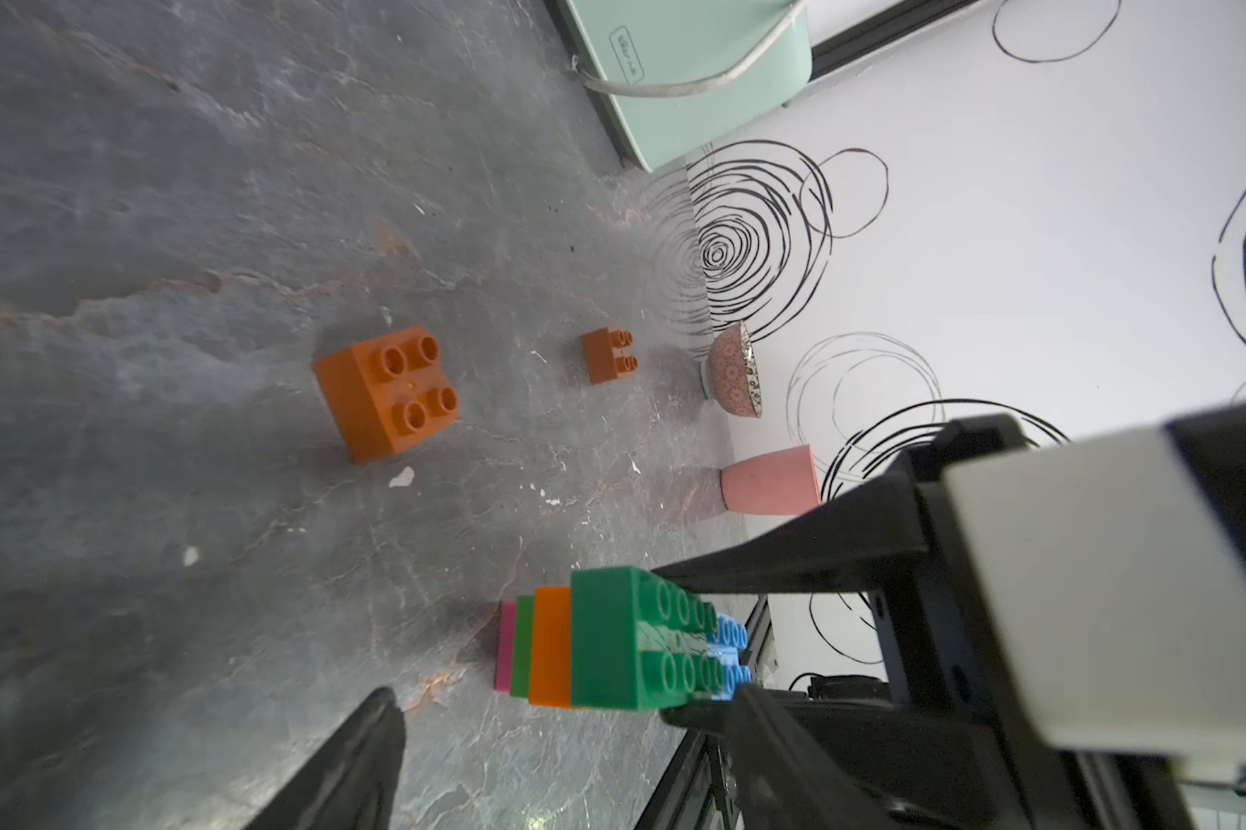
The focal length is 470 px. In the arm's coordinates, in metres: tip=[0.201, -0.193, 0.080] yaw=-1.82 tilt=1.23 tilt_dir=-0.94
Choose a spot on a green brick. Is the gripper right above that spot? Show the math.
Green brick: at (645, 625)
Where the gripper would land: (327, 674)
Offset right in the image ≈ 0.031 m
Offset up in the image ≈ 0.011 m
Image right, in the arm's axes = (cos(yaw), sin(yaw)) = (cos(-1.82), sin(-1.82)) = (-0.247, -0.969)
Image up, in the arm's axes = (-sin(yaw), cos(yaw)) = (0.969, -0.247)
Move = offset right * image right + offset up * image up = 0.031 * (-0.247, -0.969) + 0.011 * (0.969, -0.247) = (0.003, -0.033) m
Target = tip + move = (0.201, -0.193) + (0.003, -0.033) = (0.204, -0.226) m
Distance to move = sqrt(0.003^2 + (-0.033)^2) = 0.033 m
Lined up (within 0.02 m)? 0.033 >= 0.02, so no
